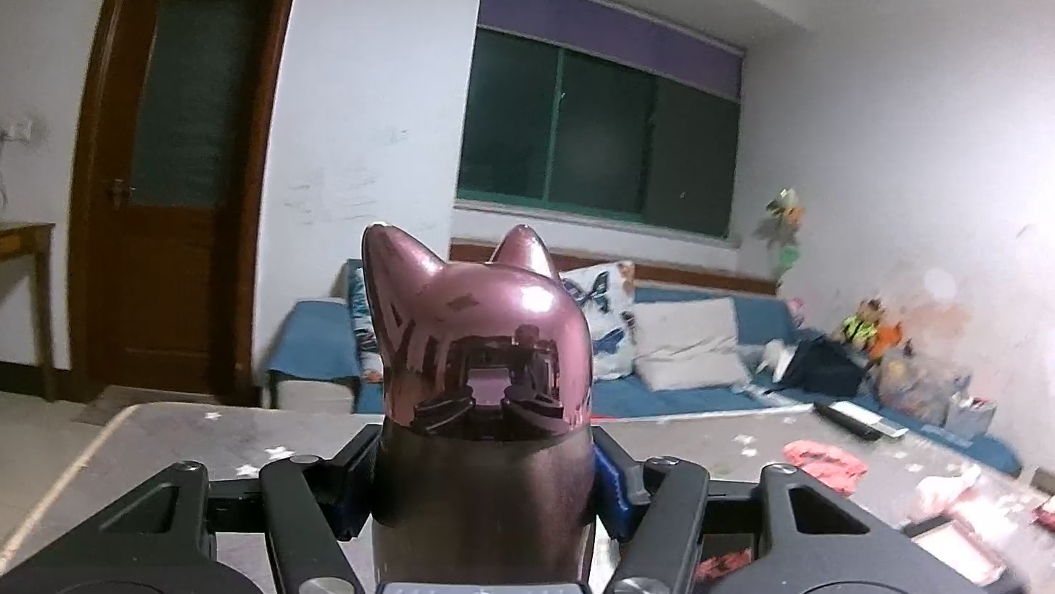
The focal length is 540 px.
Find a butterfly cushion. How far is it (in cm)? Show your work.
Position in the image: (604, 290)
Opposite edges: (595, 265), (619, 377)
Apparent size = √((619 - 595)² + (377 - 265)²) = 115 px
Physical size ≈ 47.3 cm
Depth = focal length · physical size / apparent size = 540 · 47.3 / 115 = 222.1 cm
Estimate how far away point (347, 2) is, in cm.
193.7
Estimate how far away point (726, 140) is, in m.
3.28
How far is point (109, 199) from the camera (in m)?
1.94
